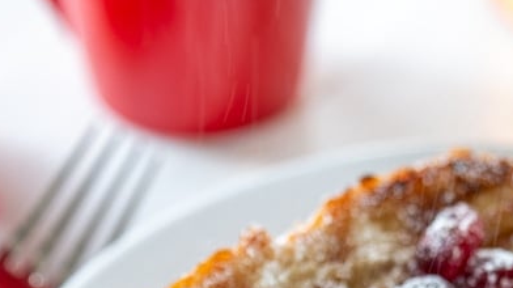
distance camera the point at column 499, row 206 17.8 inches
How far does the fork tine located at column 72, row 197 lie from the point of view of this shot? 20.0 inches
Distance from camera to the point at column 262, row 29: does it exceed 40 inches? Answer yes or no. no
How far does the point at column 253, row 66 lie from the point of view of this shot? 21.0 inches
